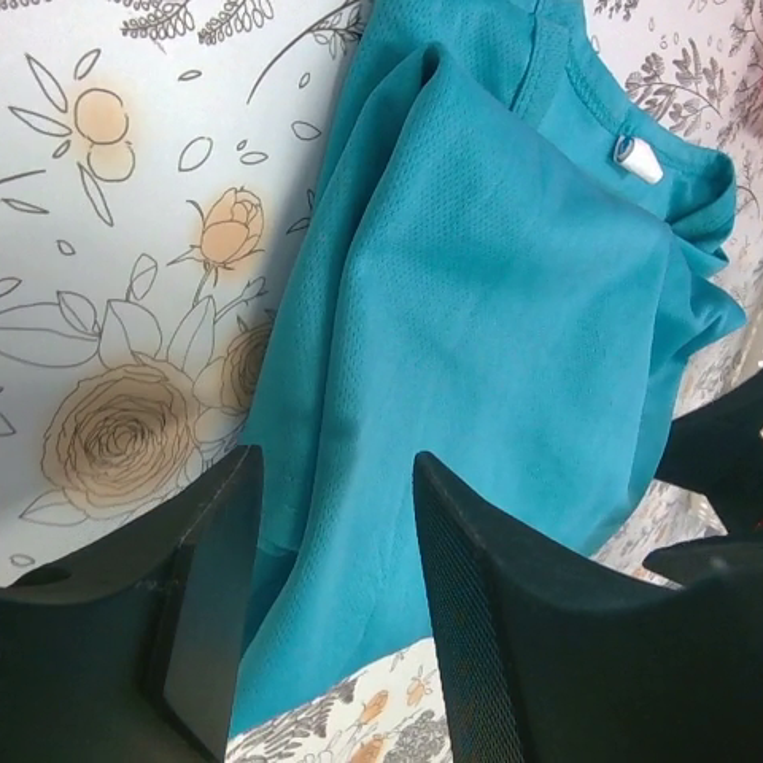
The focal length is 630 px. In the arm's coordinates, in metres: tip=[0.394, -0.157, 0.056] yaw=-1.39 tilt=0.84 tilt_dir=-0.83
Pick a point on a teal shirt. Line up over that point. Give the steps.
Teal shirt: at (501, 302)
Spot straight below the gripper: (287, 434)
Error right in the picture ≈ 0.078 m
Error up in the picture ≈ 0.019 m
Picture right, in the arm's axes = (cos(yaw), sin(yaw)) = (cos(-1.39), sin(-1.39)) = (0.180, -0.984)
Picture up, in the arm's axes = (-sin(yaw), cos(yaw)) = (0.984, 0.180)
Move = error right × picture right + error up × picture up = 0.078 × (0.180, -0.984) + 0.019 × (0.984, 0.180) = (0.033, -0.073) m
Target = tip + move = (0.394, -0.157) + (0.033, -0.073) = (0.427, -0.230) m
Length of the move = √(0.033² + (-0.073)²) = 0.080 m
Lined up before moving (within 0.02 m)? 0.080 ≥ 0.02, so no
